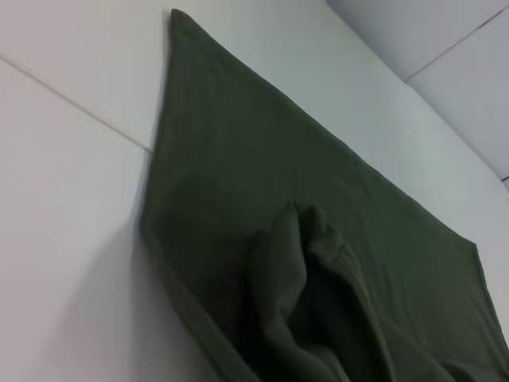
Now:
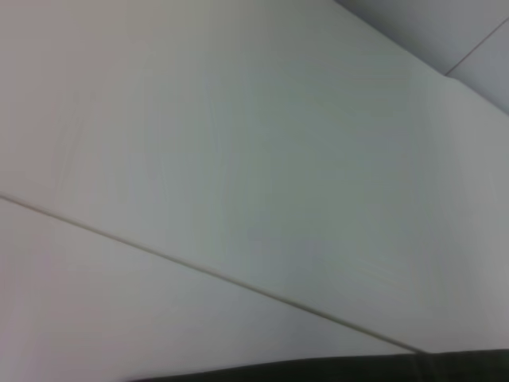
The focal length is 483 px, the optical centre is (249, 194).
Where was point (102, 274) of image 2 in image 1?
[132, 176]
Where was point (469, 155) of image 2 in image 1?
[423, 153]
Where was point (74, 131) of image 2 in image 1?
[103, 42]
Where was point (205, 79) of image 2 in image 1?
[214, 28]
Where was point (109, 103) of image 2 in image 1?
[132, 26]
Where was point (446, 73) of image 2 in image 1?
[405, 80]
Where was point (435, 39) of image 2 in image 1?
[400, 46]
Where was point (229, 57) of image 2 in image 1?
[233, 15]
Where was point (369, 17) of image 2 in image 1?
[345, 14]
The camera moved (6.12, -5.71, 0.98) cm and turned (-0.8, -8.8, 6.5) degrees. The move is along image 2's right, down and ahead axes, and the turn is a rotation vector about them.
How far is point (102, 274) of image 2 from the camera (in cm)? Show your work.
Match in image 1: (132, 176)
Lens distortion: small
Without the rotation = (132, 176) rotated by (0.8, 8.8, -6.5) degrees = (206, 179)
Parallax in x = 206 − 102 = 104 px
Pixels from centre = 206 − 249 = -43 px
Depth = (focal length × move right − pixels from centre × move ahead) ÷ parallax = (483 × 6.12 − (-43) × 0.98) ÷ 104 = (2955.96 − (-42.14)) ÷ 104 = 2998.1 ÷ 104 = 28.8 cm
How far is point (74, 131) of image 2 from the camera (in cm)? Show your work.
Match in image 1: (103, 42)
Lens distortion: small
Without the rotation = (103, 42) rotated by (0.8, 8.8, -6.5) degrees = (164, 53)
Parallax in x = 164 − 74 = 90 px
Pixels from centre = 164 − 249 = -85 px
Depth = (focal length × move right − pixels from centre × move ahead) ÷ parallax = (483 × 6.12 − (-85) × 0.98) ÷ 90 = (2955.96 − (-83.3)) ÷ 90 = 3039.26 ÷ 90 = 33.8 cm
